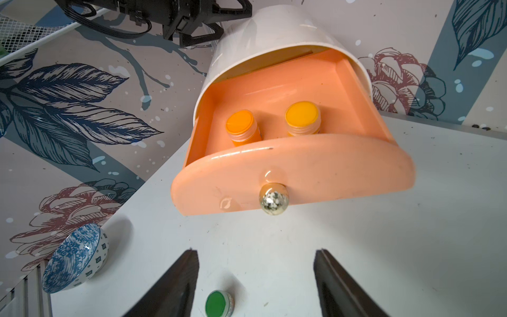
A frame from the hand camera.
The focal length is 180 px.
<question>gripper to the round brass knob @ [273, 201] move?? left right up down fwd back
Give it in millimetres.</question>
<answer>Right: 13 mm, up: 4 mm, forward: 38 mm</answer>
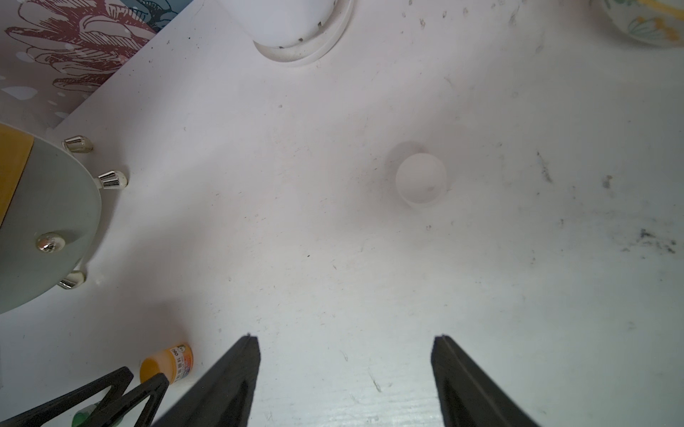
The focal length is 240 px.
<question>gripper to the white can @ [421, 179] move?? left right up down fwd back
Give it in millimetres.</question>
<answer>Right: 51 mm, up: 34 mm, forward: 90 mm</answer>
